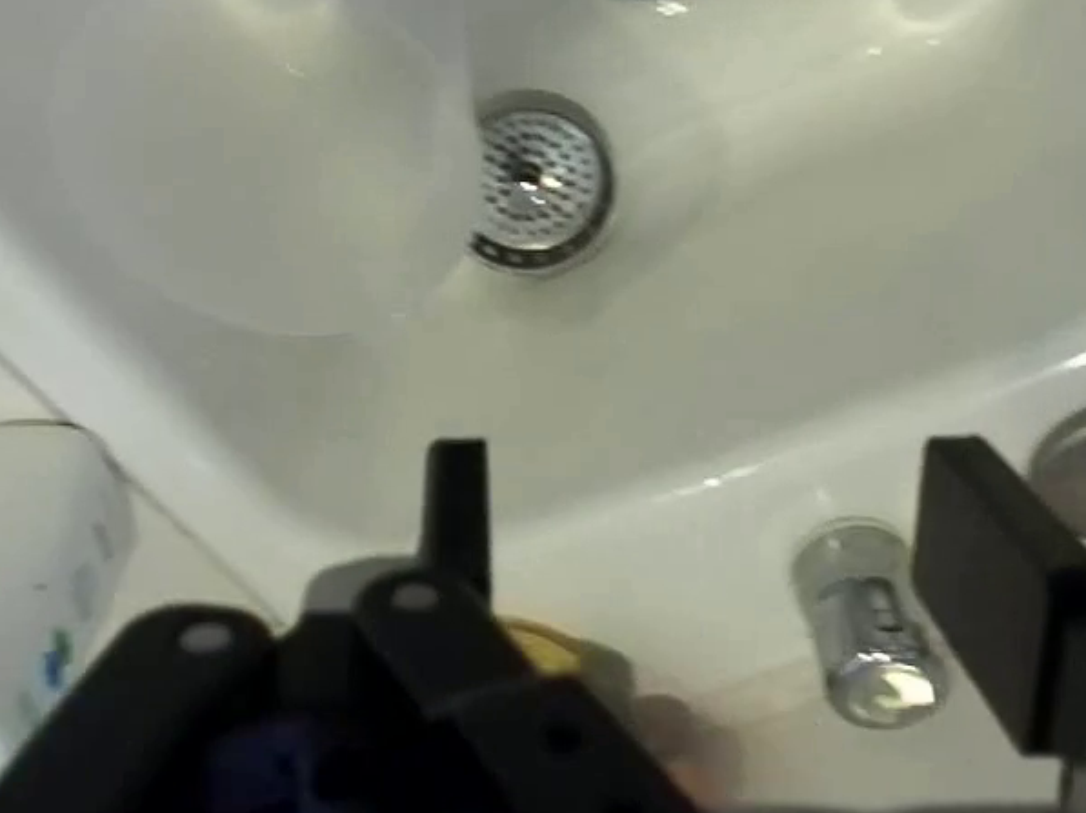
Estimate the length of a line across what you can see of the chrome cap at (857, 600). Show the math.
True size ≈ 8.0 cm
Endpoints: (831, 520), (899, 727)
Size in the image = √((899 - 831)² + (727 - 520)²) = 218 px
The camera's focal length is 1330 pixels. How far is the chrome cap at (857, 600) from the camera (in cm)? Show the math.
Distance from the camera = focal length × true size / size in the image = 1330 × 8.0 / 218 = 48.8 cm
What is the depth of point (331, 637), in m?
0.124
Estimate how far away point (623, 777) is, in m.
0.091
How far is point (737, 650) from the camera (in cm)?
54.6
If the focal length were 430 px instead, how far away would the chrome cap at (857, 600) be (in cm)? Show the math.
Distance from the camera = focal length × true size / size in the image = 430 × 8.0 / 218 = 15.8 cm
